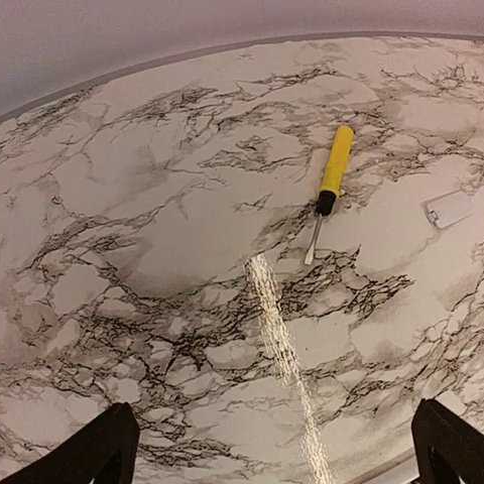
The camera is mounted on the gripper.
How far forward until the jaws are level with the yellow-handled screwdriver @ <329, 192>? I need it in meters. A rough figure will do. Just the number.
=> 0.22
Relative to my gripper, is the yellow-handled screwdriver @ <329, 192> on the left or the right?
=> right
